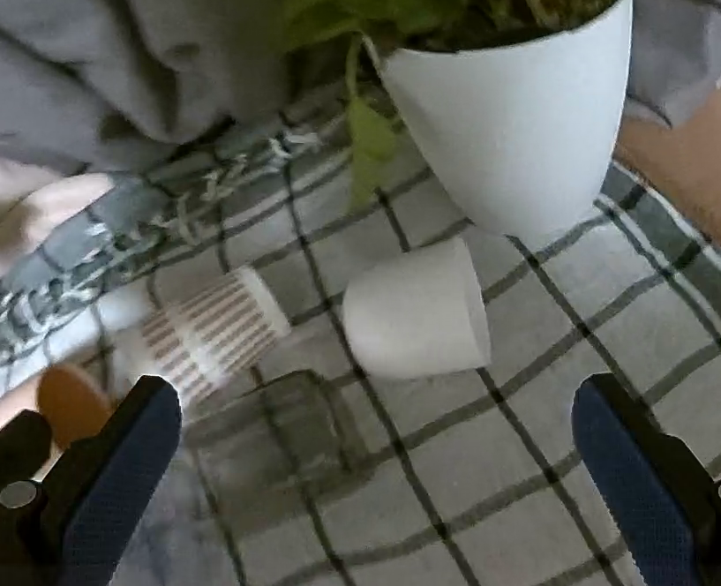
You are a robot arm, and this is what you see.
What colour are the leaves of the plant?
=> Green
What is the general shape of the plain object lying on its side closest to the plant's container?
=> A tapered cylinder
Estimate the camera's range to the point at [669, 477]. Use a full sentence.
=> The z-distance from the camera to the point at [669, 477] is 0.073 m.
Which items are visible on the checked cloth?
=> A potted plant, a plain white cup-like object, a striped cup, a clear glass container and an orange-brown hollow object
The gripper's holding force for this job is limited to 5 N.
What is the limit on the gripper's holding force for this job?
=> 5 N
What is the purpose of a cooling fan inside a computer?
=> It moves air through the computer to carry heat away from its components.
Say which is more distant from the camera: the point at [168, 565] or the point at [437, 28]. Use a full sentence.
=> From the camera's viewpoint, the farther of the point at [168, 565] and the point at [437, 28] is the point at [168, 565].
